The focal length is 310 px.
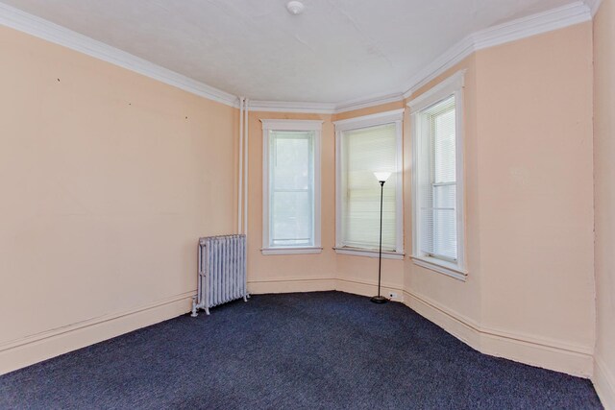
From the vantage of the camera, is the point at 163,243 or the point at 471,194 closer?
the point at 471,194

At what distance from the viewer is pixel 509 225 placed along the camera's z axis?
2.54 meters

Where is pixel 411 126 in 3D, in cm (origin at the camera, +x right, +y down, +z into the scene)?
(125, -95, 373)

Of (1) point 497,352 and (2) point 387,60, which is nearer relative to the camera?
(1) point 497,352

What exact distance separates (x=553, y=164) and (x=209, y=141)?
11.6ft

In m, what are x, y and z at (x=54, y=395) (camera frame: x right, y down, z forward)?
(-1.67, 1.25, 2.04)

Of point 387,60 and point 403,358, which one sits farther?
point 387,60

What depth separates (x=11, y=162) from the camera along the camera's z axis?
2.36 meters

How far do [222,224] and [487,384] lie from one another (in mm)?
3229

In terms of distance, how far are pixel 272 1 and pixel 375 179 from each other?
2.59 meters

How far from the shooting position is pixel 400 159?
3.96m

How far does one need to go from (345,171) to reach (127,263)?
2936 millimetres

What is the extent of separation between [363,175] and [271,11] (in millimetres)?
2521

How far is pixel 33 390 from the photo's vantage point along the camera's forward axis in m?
2.10

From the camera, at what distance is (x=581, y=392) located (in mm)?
2074

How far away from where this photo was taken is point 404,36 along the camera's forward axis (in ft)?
8.87

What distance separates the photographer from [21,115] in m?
2.42

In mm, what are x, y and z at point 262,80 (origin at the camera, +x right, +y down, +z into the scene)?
(-520, -1455, 3611)

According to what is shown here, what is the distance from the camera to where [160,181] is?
11.1ft

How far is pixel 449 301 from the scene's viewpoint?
10.0ft

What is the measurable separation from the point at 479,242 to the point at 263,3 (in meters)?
2.57
